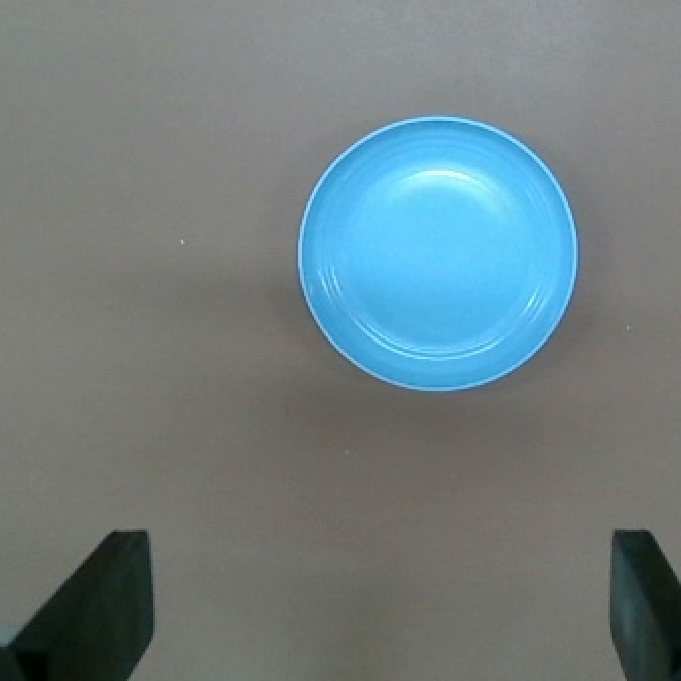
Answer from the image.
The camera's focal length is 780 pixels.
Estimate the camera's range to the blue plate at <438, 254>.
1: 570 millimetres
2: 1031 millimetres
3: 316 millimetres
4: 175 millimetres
1
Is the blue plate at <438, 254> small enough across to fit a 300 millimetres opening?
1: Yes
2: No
1
